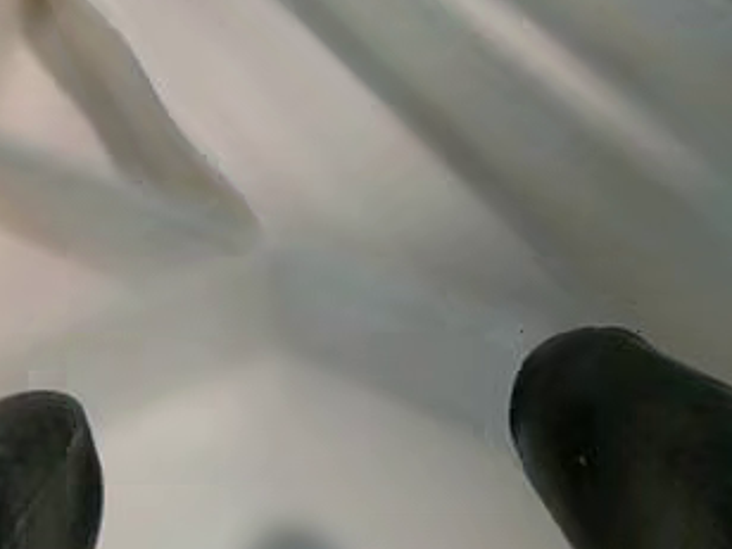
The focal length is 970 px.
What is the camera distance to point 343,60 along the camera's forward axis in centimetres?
21.7

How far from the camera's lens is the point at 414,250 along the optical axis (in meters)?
0.181

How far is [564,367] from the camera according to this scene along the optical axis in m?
0.100

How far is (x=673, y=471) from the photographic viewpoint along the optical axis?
0.260 ft

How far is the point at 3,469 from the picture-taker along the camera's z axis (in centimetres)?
7.5

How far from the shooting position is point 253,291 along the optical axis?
0.172m

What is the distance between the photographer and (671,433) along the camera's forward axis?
0.082m

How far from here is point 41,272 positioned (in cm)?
18.6

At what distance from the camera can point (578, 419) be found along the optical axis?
95 mm
